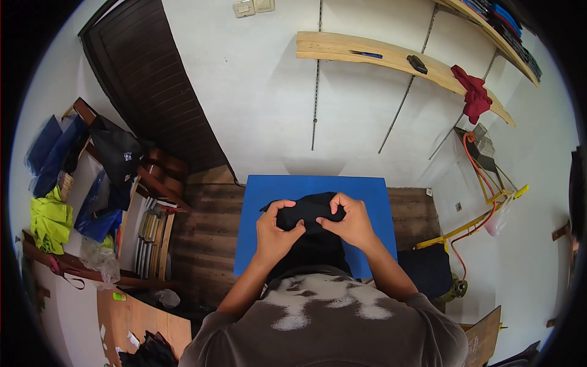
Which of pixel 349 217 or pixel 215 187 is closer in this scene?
pixel 349 217

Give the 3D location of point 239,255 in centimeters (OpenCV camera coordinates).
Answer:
(-24.8, 26.1, 74.0)

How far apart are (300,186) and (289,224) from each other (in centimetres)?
47.0

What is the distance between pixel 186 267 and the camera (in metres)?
1.407

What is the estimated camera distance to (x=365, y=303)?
0.851 feet

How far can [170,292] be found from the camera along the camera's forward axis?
1.117 m

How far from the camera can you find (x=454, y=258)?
1.244 meters

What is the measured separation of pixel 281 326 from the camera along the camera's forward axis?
0.225 metres

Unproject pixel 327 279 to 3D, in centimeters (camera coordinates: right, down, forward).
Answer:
(6.8, 19.9, 40.2)

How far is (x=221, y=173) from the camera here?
6.413ft

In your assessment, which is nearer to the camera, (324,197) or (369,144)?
(324,197)

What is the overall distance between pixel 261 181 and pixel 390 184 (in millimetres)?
1344

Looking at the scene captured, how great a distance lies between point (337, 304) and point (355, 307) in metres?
0.036

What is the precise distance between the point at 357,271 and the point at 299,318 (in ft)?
1.806

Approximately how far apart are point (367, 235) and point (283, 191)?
21.29 inches

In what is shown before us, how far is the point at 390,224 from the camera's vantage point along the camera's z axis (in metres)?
0.787

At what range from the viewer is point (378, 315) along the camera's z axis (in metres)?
0.222

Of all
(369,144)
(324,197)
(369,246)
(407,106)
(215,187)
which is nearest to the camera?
(369,246)

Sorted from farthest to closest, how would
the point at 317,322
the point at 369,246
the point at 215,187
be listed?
the point at 215,187 > the point at 369,246 > the point at 317,322

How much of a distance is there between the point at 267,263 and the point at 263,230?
7.7cm

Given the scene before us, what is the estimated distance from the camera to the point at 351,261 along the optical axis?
2.337 feet

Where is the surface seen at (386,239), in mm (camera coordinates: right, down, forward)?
(389, 199, 743)

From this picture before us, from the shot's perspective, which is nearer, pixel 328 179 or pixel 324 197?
pixel 324 197
